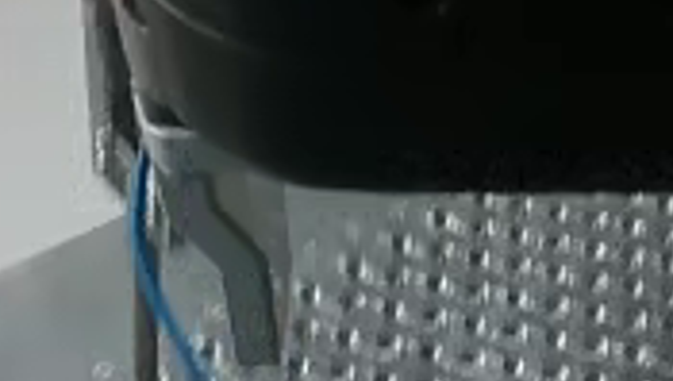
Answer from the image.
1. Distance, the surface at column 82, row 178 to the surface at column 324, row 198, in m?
Around 0.911 meters.
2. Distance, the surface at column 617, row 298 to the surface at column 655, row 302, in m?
Around 0.014 meters.
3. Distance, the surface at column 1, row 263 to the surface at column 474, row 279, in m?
Around 0.898 meters.
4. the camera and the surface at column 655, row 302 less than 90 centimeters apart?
Yes.
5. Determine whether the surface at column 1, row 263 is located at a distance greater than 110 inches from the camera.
No.
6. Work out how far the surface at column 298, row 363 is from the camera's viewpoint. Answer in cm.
Around 37.5 centimeters.
